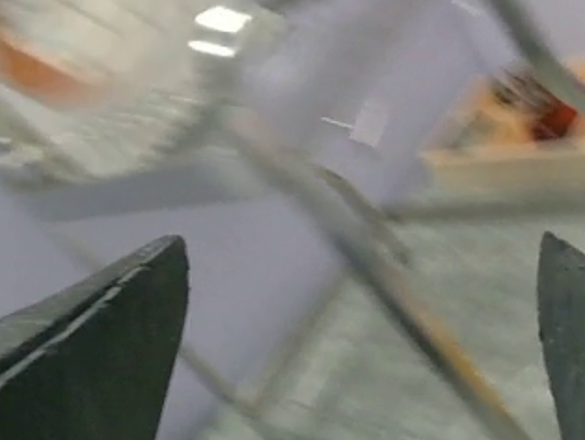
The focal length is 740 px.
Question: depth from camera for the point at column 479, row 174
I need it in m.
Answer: It's 0.857 meters away.

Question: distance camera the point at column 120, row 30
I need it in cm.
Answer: It's roughly 25.6 centimeters from the lens.

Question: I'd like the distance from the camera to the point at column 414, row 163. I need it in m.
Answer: About 1.046 meters.

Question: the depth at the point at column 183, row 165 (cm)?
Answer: Looks like 37.1 centimeters.

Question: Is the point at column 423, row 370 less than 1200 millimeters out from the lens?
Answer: yes

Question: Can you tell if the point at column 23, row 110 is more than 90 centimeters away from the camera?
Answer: no

